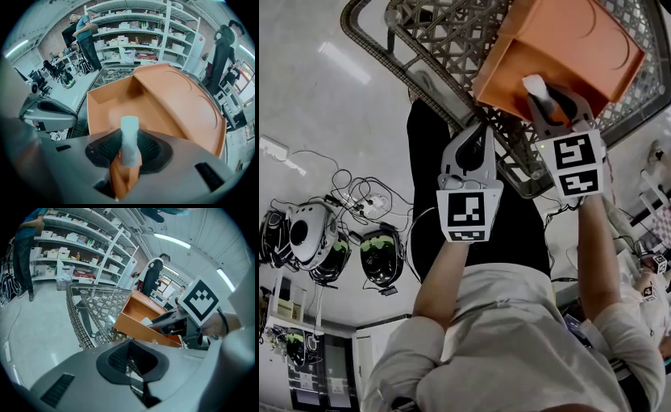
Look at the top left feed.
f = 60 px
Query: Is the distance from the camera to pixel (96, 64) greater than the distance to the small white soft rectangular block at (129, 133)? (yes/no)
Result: Yes
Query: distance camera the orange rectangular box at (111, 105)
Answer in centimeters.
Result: Roughly 16.4cm
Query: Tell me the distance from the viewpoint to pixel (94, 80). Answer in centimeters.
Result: Roughly 24.0cm
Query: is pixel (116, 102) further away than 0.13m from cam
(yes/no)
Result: Yes
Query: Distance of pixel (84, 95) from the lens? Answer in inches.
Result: Roughly 7.3in
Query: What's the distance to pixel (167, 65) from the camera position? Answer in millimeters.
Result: Roughly 158mm
